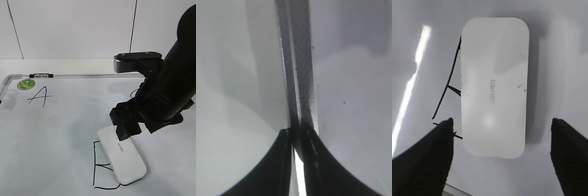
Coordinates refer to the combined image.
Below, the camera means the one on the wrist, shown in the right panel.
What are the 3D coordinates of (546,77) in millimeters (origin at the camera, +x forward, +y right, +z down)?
(197, 57, -21)

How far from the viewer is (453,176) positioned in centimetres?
24.5

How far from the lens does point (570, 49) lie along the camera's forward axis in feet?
0.61

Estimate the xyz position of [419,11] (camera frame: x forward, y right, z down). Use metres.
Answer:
(0.212, -0.073, -0.090)

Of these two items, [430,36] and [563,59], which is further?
[430,36]

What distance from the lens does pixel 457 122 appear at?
228 millimetres

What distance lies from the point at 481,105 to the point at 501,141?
38mm

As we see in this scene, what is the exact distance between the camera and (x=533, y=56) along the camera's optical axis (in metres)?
0.20

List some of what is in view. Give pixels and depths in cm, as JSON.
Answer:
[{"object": "eraser", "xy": [494, 86], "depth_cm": 17.6}]

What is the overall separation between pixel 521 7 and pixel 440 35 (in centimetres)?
8.7

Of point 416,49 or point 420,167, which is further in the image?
point 416,49

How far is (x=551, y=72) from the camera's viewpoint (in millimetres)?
194

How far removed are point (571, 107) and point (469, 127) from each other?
103 millimetres

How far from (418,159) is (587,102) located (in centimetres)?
16.8

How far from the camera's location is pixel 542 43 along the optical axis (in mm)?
191

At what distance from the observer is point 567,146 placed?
0.314 ft

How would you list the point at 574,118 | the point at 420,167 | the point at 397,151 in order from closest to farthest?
the point at 420,167 < the point at 574,118 < the point at 397,151

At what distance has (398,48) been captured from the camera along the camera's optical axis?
0.743 feet
